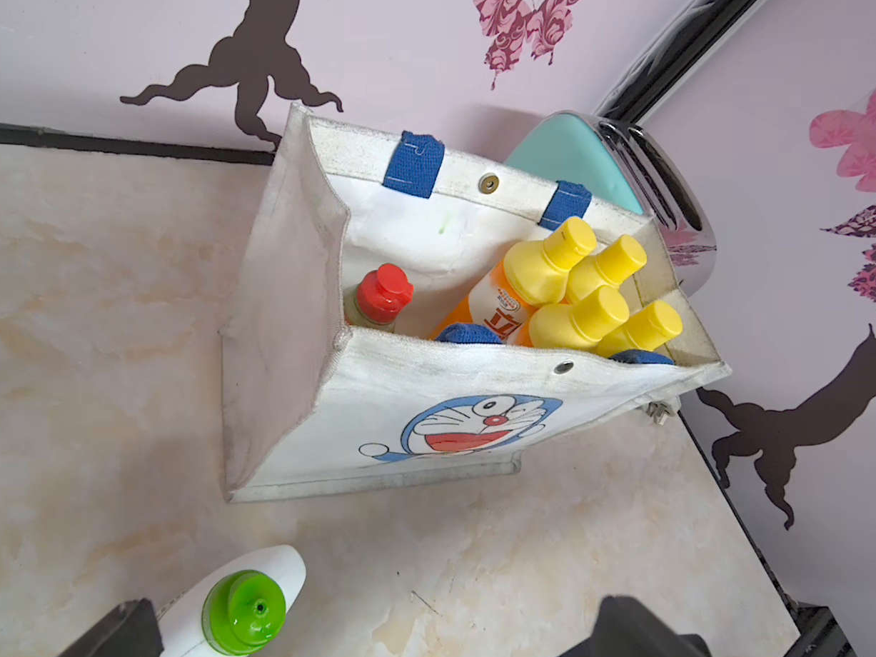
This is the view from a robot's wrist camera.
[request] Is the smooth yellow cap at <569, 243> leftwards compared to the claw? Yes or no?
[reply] no
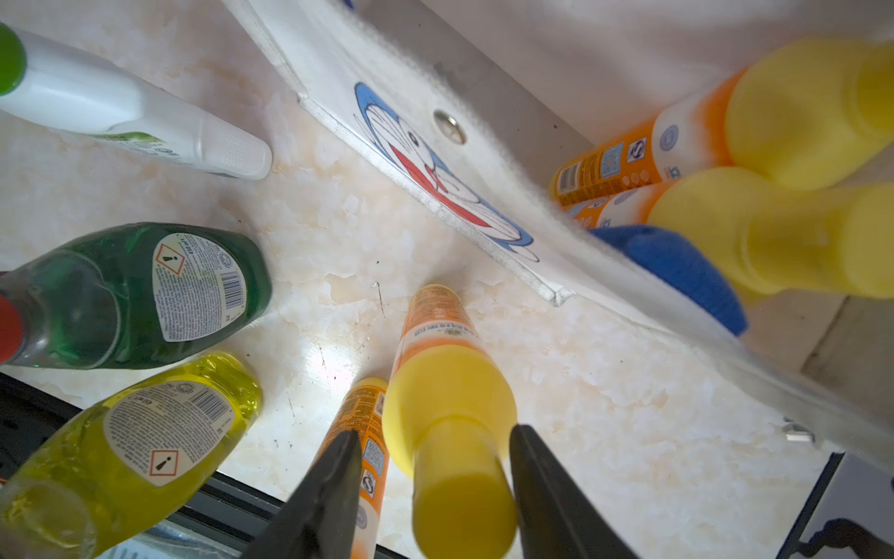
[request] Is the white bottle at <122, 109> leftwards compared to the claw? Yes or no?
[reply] yes
